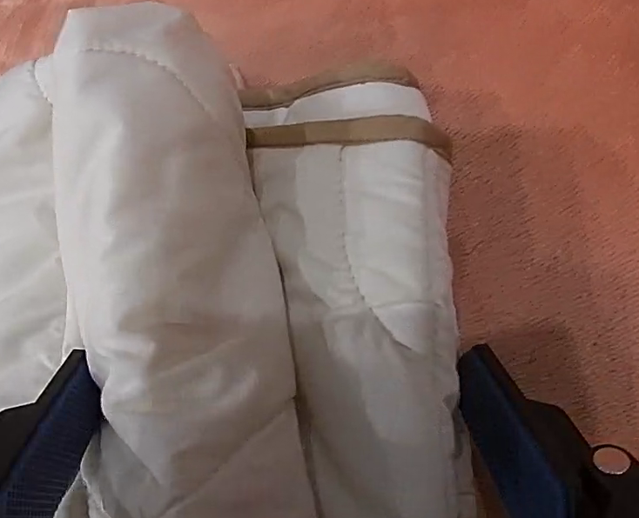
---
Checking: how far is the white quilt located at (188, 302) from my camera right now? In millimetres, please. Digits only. 101
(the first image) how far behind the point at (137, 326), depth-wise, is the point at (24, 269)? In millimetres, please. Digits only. 30
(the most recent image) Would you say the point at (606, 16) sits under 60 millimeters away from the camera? No
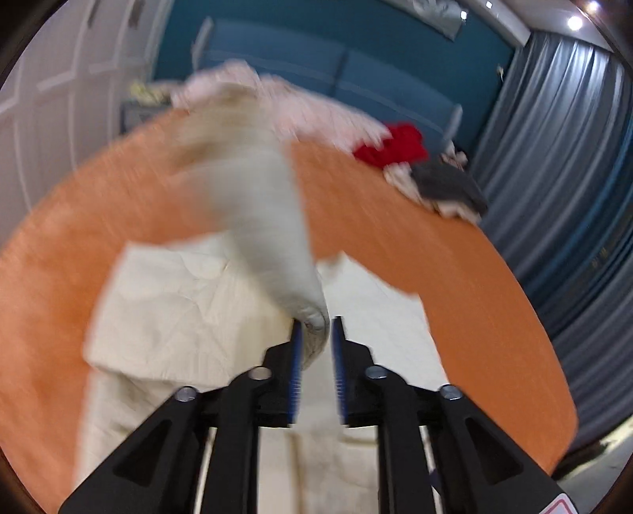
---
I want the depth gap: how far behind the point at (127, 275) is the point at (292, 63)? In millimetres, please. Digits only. 833
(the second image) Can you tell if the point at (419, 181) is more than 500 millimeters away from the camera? Yes
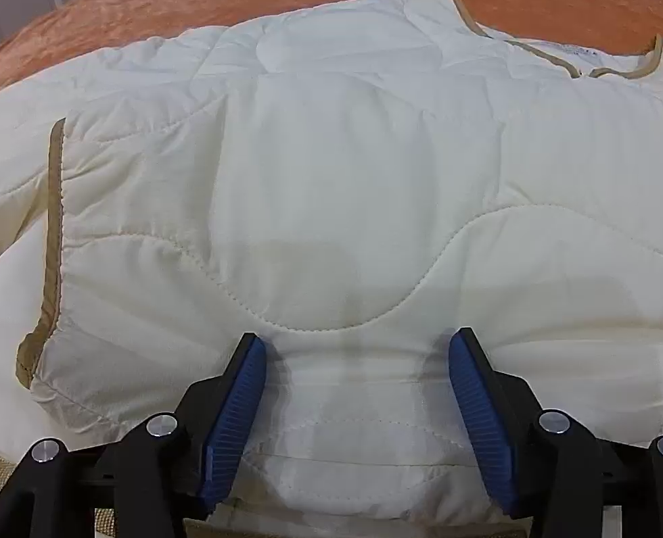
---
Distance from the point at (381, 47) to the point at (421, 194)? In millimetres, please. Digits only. 117
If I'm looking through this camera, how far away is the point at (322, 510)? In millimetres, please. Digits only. 85
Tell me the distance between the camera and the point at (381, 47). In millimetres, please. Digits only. 204
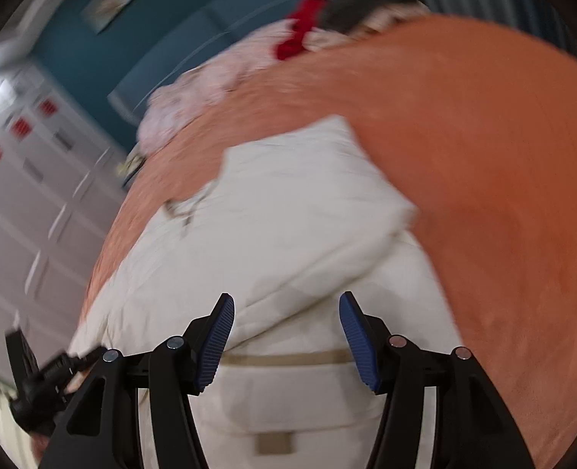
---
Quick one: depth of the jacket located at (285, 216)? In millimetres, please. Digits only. 215
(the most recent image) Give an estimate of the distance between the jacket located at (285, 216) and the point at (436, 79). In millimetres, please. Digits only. 333
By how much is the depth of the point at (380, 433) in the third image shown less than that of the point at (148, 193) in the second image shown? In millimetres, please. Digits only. 356
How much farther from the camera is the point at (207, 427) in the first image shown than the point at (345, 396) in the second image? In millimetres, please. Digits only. 31
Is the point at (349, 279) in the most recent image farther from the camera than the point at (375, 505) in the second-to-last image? Yes
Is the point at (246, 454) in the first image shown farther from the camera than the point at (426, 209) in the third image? No
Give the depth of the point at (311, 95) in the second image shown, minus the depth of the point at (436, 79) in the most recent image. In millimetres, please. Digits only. 837
